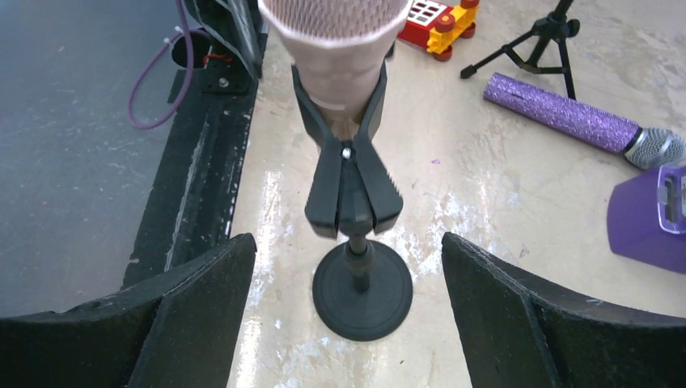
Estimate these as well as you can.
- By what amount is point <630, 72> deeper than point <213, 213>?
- 0.071 m behind.
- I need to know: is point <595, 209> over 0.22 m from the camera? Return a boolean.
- True
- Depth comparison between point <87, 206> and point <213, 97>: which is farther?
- Point <213, 97> is deeper.
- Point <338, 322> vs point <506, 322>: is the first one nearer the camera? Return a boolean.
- False
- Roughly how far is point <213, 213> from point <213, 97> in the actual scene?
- About 0.187 m, straight-line.
